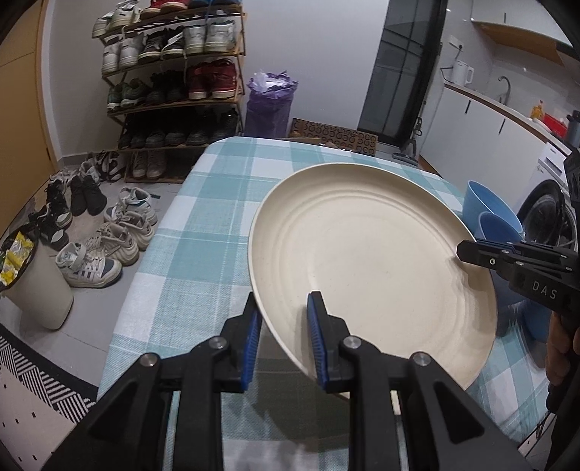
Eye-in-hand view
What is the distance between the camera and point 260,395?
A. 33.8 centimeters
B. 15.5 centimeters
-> B
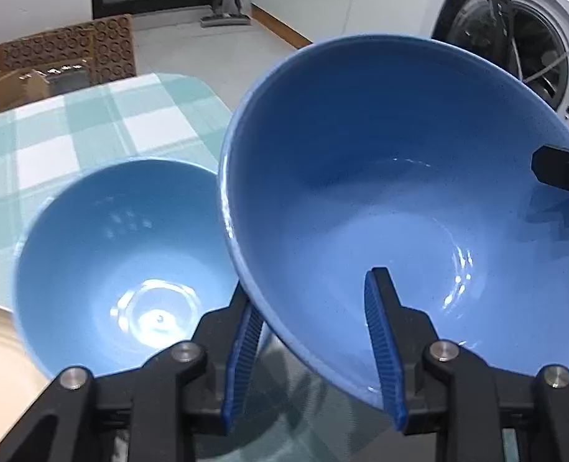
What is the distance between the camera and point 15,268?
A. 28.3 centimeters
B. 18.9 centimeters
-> B
